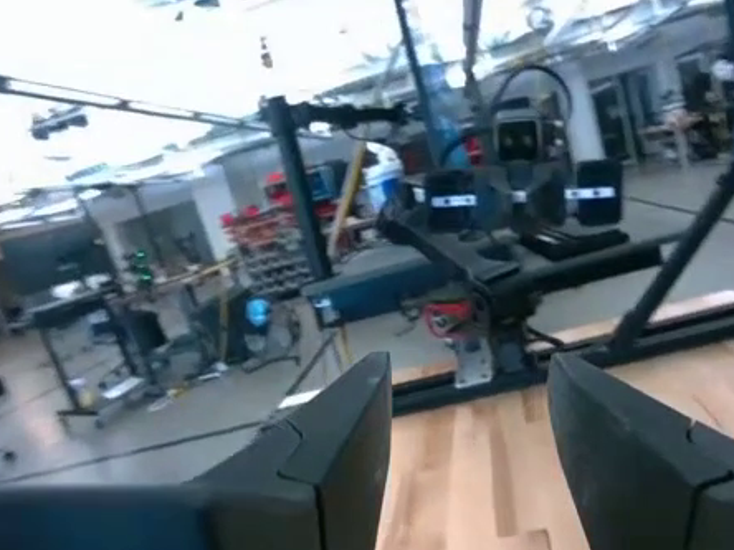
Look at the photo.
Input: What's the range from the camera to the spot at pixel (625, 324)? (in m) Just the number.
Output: 0.66
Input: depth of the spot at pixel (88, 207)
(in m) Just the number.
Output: 4.62
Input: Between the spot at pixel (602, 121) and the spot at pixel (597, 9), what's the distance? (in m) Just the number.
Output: 0.87
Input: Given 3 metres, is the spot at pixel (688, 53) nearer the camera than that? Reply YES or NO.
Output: NO
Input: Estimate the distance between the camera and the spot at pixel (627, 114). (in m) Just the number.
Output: 4.17
